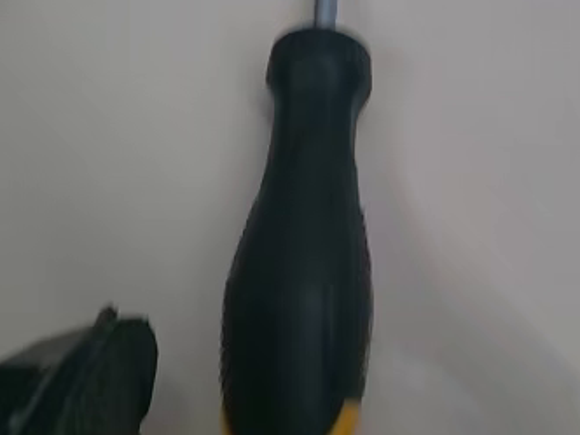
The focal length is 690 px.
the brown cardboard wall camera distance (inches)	not in view
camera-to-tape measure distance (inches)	not visible
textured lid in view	false
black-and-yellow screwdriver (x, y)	(297, 311)
